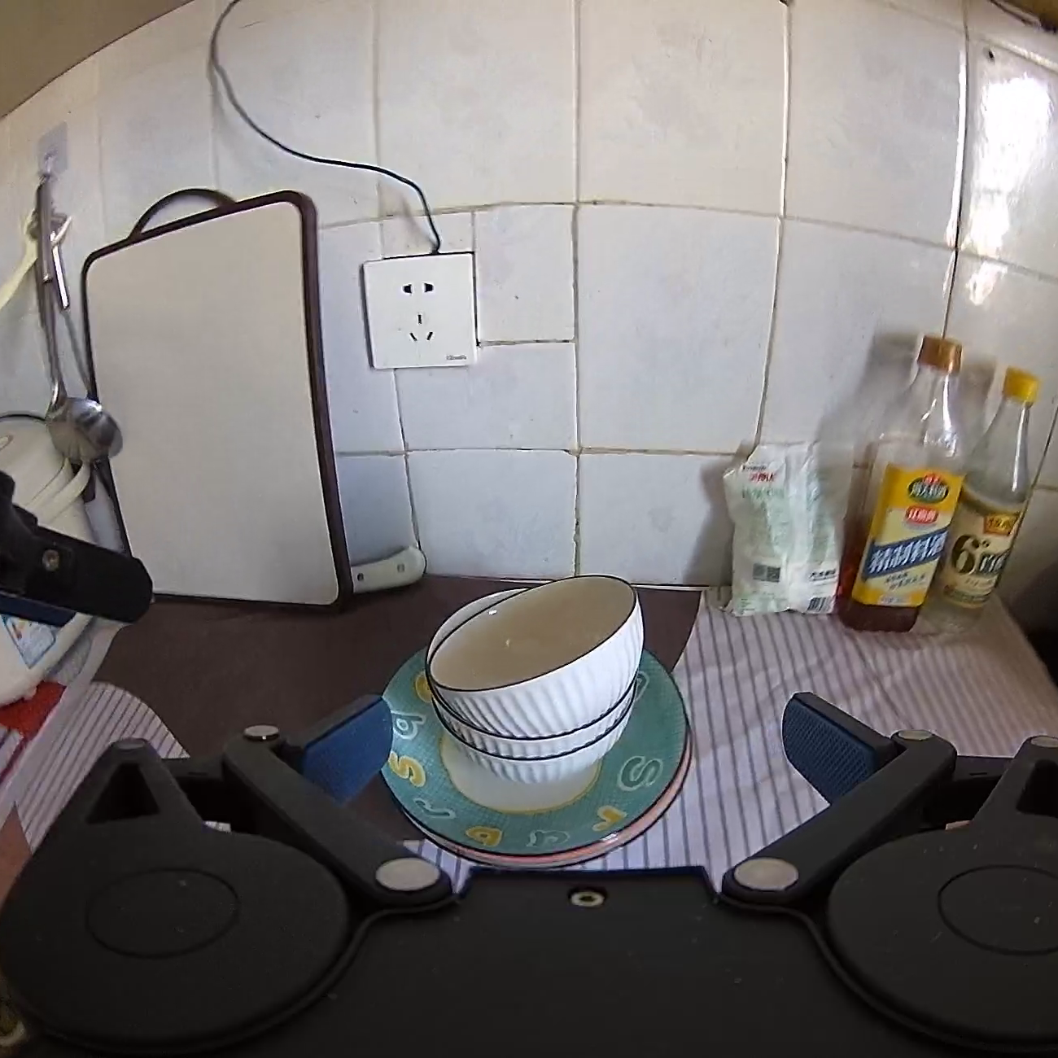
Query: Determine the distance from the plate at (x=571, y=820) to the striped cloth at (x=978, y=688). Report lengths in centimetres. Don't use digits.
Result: Thirty-seven centimetres
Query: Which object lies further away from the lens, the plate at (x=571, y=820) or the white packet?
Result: The white packet
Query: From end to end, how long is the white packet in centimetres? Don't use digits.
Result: Fourteen centimetres
